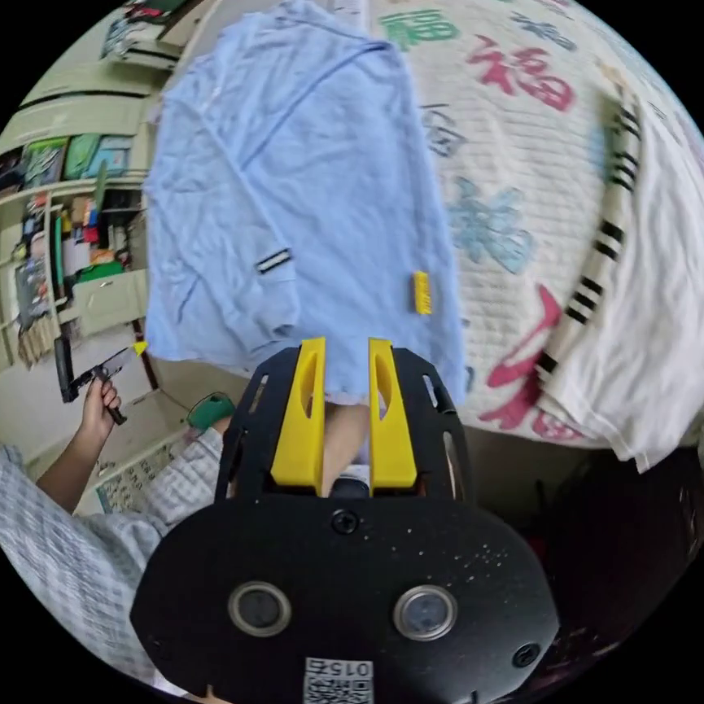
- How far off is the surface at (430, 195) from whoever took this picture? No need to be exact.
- The surface at (430, 195) sits about 8 inches away.
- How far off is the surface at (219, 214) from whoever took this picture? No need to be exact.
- The surface at (219, 214) sits about 12 inches away.
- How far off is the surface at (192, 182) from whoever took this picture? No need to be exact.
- The surface at (192, 182) sits about 13 inches away.
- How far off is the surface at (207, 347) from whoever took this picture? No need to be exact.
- The surface at (207, 347) sits about 18 inches away.
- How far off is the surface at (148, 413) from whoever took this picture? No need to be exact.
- The surface at (148, 413) sits about 86 inches away.
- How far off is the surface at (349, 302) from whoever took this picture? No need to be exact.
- The surface at (349, 302) sits about 11 inches away.
